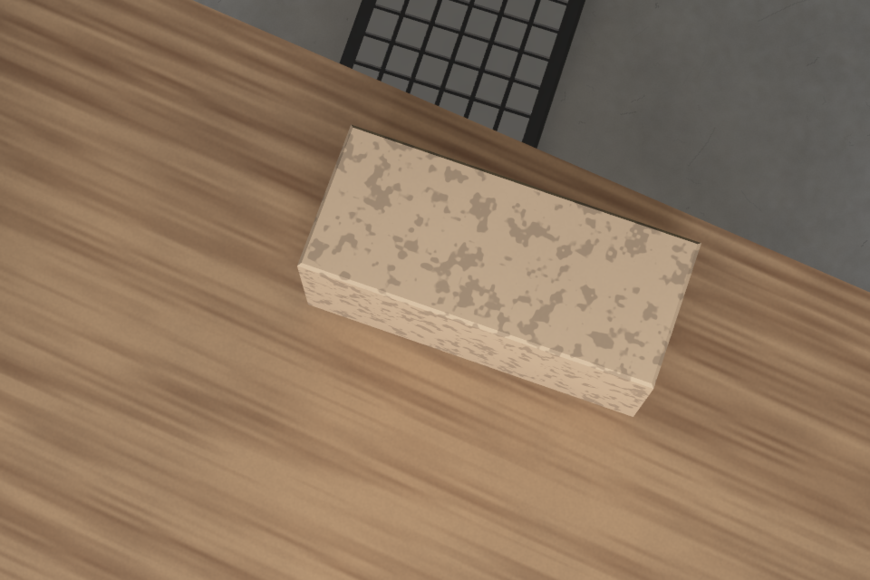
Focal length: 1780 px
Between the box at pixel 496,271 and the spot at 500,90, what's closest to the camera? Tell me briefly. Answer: The box at pixel 496,271, I think.
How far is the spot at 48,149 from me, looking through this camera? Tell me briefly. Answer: That's 449 mm.
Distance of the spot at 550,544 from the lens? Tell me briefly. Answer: Looks like 427 mm.
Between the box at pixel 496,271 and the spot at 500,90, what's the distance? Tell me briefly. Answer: Around 683 mm, point to point.
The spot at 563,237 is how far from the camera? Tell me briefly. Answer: Its depth is about 402 mm.
